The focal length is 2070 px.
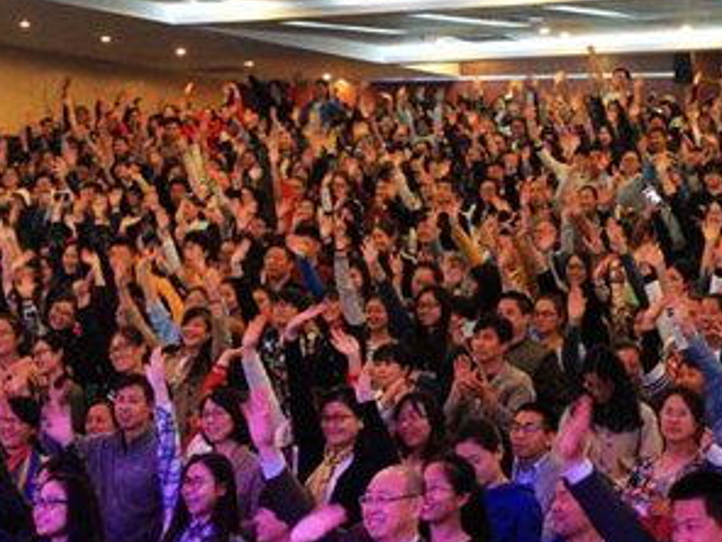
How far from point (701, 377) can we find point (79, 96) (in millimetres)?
17188

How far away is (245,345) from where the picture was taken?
6.88 metres

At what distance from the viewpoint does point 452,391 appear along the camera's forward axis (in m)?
7.50

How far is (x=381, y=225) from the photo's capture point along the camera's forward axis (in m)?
11.1

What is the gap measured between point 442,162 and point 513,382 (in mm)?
6372

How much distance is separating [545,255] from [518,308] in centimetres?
204

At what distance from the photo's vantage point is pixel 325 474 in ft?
21.2

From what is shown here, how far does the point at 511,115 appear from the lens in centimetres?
1678

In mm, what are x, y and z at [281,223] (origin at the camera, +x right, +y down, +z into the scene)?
(-480, -287, 12539)

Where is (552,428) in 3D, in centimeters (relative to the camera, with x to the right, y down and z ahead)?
(61, 50, 651)

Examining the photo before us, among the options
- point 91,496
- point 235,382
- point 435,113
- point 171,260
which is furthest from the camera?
point 435,113

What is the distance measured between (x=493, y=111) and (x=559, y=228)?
702 cm

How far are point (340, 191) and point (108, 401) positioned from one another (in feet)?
17.4

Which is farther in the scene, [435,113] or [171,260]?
[435,113]

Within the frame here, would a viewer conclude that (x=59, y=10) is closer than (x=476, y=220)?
No

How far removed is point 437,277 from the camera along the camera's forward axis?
9.12 metres

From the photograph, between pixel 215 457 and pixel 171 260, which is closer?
pixel 215 457

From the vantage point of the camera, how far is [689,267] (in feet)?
30.8

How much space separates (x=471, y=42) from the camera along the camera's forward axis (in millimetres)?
23640

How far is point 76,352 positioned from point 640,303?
2.51 meters

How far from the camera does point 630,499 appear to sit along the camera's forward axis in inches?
235

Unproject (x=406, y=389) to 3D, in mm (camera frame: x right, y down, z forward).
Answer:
(157, 412, 7184)

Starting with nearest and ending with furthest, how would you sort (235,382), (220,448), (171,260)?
(220,448)
(235,382)
(171,260)
